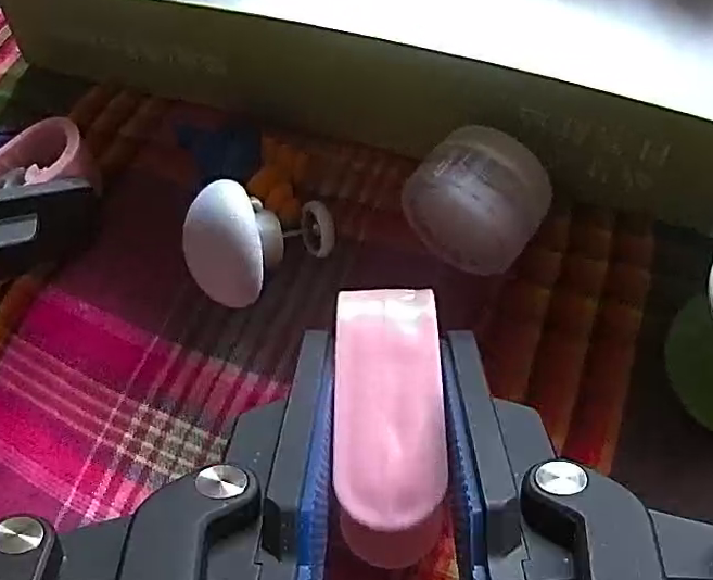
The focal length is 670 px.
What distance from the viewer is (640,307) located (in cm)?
13.4

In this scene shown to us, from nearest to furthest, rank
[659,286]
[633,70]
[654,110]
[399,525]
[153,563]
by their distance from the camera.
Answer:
[153,563], [399,525], [654,110], [659,286], [633,70]

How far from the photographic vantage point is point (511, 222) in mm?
123

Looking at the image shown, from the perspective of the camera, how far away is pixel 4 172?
0.490 feet

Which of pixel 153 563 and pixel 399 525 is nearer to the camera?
pixel 153 563

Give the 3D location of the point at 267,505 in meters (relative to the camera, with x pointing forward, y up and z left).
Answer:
(0.080, -0.027, 0.011)

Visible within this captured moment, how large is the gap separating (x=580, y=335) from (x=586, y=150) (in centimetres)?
3.9

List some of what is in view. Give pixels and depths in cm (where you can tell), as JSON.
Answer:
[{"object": "pink tape roll", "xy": [389, 412], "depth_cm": 10.4}, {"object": "open box", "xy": [386, 91], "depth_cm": 13.9}, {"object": "clear jar", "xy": [479, 194]}, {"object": "grey knob", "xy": [229, 243], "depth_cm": 12.4}]

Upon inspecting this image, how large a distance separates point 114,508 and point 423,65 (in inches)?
4.23

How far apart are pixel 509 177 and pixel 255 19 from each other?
0.211 feet

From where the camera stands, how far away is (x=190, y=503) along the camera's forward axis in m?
0.078

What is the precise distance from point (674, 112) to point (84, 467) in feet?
0.444

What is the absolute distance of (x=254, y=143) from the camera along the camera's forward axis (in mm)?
143

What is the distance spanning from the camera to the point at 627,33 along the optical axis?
0.177 metres

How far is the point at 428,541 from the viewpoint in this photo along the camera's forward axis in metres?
0.100

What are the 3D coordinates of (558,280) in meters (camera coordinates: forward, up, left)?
(0.139, 0.001, -0.043)

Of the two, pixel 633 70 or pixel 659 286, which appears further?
pixel 633 70

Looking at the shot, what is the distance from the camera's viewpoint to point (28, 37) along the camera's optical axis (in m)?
0.170
